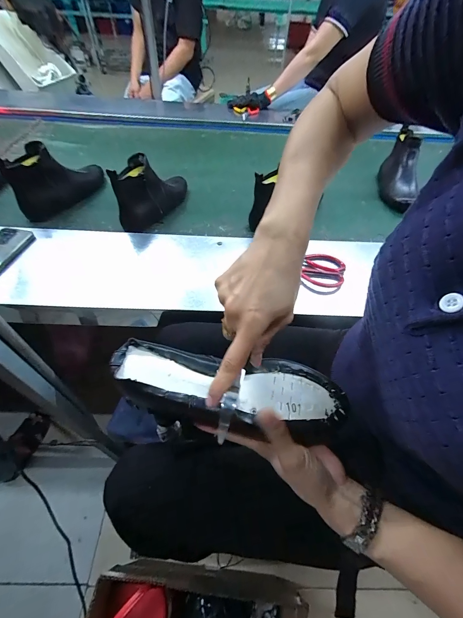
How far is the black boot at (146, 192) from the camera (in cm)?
69.7
